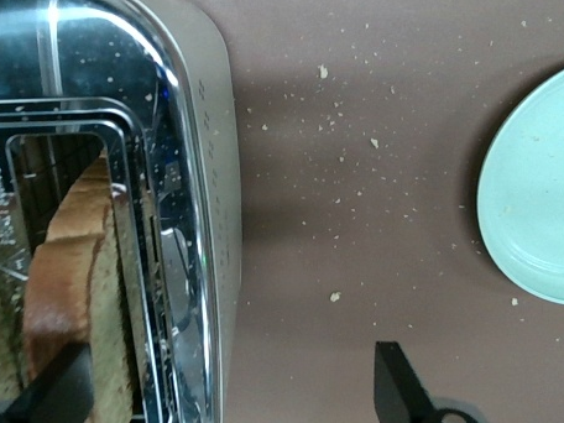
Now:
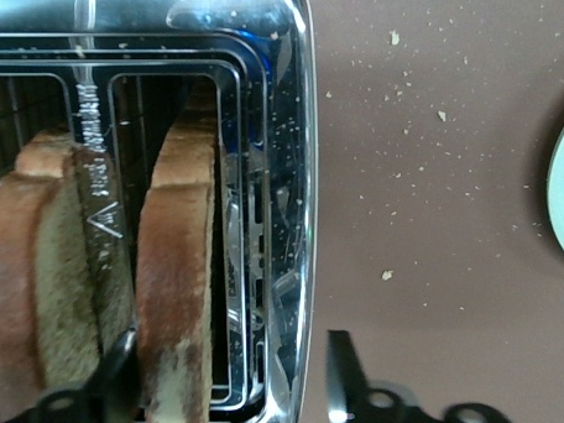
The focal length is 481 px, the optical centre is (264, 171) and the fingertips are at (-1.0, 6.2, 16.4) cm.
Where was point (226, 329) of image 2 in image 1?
[137, 363]
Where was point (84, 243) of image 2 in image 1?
out of view
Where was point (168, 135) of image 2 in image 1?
[72, 188]
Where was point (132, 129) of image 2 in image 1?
[49, 178]
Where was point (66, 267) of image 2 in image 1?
out of view
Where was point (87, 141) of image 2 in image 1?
out of view
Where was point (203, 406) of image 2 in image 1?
out of view
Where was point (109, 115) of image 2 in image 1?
[9, 172]
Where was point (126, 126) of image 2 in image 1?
[36, 177]
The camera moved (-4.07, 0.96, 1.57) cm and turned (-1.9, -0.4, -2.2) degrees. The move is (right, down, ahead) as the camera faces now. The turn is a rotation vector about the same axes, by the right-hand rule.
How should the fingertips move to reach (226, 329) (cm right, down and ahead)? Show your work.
Same point in image 1: (137, 363)
Lens distortion: small
Without the rotation = (137, 363) rotated by (1.9, 0.4, 2.2) degrees = (135, 340)
Disparity in x = 135 - 226 = -91 px
Pixels from centre = 135 - 264 = -129 px
Depth = (focal length · move right - pixels from centre · move ahead) / disparity = (481 · (-4.07) - (-129) · 1.57) / (-91) = (-1957.67 - (-202.53)) / (-91) = -1755.14 / (-91) = 19.3 cm
Right of the camera = (x - centre x) · depth / focal length = (226 - 264) · 19.3 / 481 = -1.5 cm
Down from the camera = (y - centre y) · depth / focal length = (329 - 171) · 19.3 / 481 = 6.3 cm
Offset = (right, down, depth) - fingertips = (-1.5, 6.3, 19.3) - (-1.0, 6.2, 16.4) = (-0.5, 0.1, 2.9) cm
Between the fingers? no
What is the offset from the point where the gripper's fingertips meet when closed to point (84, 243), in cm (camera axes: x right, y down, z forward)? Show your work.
Same point in image 1: out of view, so can't triangulate
Estimated depth ≈ 17.6 cm
Right of the camera = (x - centre x) · depth / focal length = (84 - 264) · 17.6 / 481 = -6.6 cm
Down from the camera = (y - centre y) · depth / focal length = (243 - 171) · 17.6 / 481 = 2.6 cm
Offset = (right, down, depth) - fingertips = (-6.6, 2.6, 17.6) - (-1.0, 6.2, 16.4) = (-5.6, -3.6, 1.2) cm
Between the fingers? no
